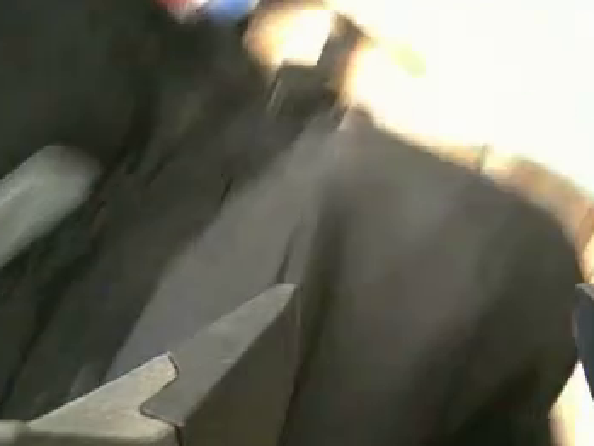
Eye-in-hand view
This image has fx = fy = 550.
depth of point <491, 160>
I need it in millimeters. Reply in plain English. Looks like 375 mm.
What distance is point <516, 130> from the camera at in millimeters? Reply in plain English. Looks like 383 mm.
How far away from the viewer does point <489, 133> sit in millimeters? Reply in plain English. About 387 mm.
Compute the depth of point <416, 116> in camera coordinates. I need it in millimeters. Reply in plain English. That's 412 mm.
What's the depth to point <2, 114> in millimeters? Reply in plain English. That's 340 mm.
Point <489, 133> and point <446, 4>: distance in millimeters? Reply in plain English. ~156 mm
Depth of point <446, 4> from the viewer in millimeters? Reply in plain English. Looks like 473 mm.
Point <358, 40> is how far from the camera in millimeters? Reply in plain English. It's roughly 474 mm from the lens.
